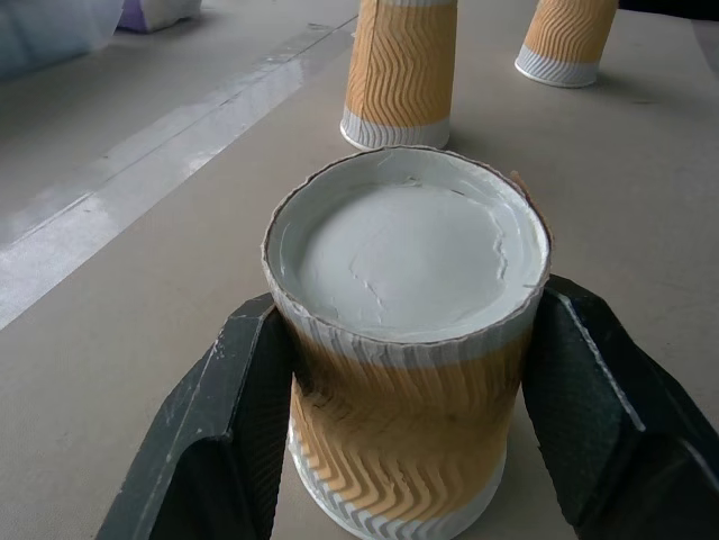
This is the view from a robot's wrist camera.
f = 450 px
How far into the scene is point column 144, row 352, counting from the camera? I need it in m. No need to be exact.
0.15 meters.
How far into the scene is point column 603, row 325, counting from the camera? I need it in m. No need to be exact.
0.07 meters.
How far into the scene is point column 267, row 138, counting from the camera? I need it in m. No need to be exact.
0.26 meters.
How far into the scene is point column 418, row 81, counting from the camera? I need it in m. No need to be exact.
0.23 meters.
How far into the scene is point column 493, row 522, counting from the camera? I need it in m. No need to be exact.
0.11 meters.
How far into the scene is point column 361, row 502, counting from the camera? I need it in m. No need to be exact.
0.10 meters.
